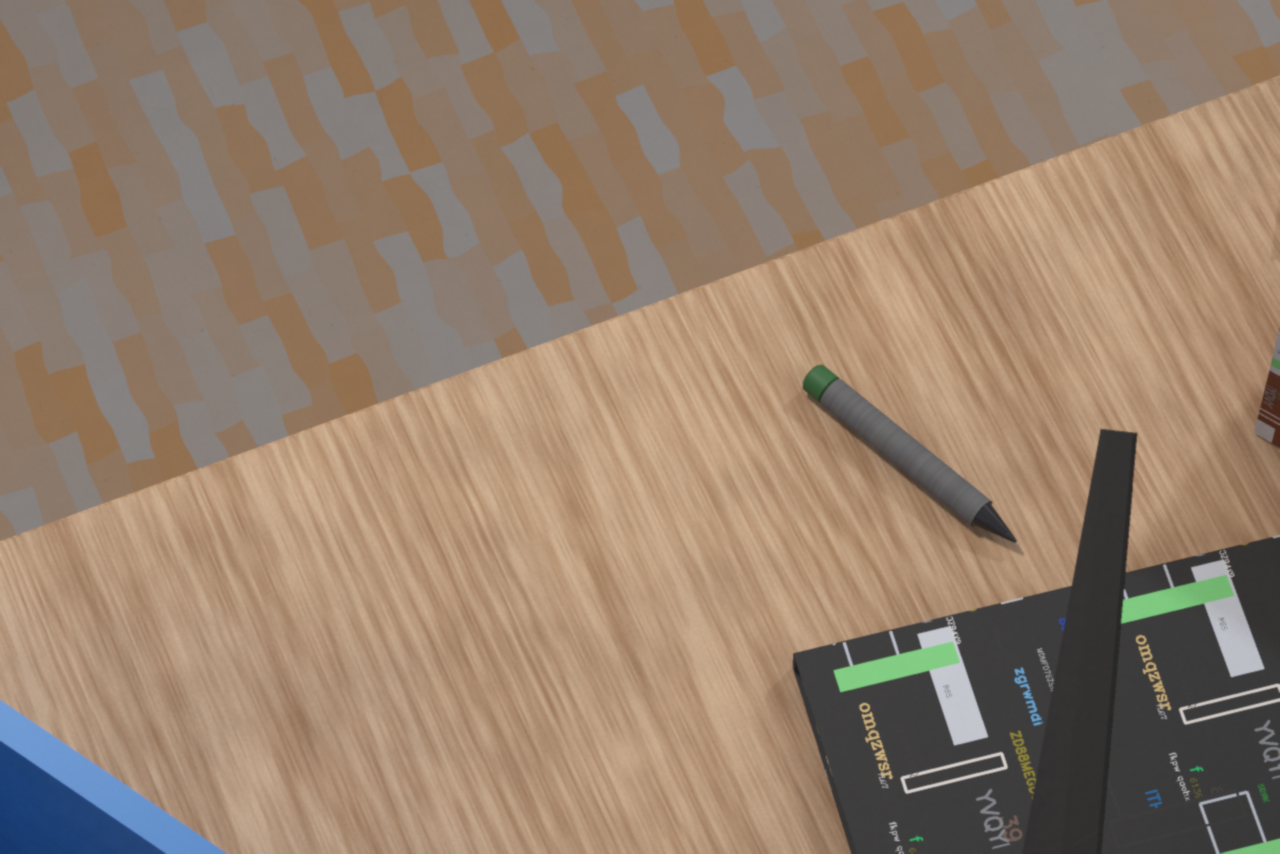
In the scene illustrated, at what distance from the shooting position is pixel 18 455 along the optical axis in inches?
97.98

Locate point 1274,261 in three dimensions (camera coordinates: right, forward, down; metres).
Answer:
(0.206, 1.480, -0.054)

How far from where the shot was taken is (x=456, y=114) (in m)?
2.595

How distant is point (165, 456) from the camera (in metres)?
2.488

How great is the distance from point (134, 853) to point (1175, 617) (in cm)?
36.0

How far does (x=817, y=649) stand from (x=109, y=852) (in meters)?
0.266

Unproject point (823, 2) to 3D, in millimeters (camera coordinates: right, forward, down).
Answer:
(106, 2632, -245)

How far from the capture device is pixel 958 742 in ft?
4.543

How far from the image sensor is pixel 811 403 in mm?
1454

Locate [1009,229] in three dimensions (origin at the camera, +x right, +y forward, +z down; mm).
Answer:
(120, 1485, -64)

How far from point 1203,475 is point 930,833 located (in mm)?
157

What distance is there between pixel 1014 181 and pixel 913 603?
0.159 meters

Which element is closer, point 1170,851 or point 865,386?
point 1170,851

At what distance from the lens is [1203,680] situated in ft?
4.576

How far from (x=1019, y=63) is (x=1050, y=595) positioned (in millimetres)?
1234

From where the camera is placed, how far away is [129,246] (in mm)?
2553

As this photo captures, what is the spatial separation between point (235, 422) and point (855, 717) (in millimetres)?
1150

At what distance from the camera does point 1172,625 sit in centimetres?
140.4

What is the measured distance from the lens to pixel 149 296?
2.537m
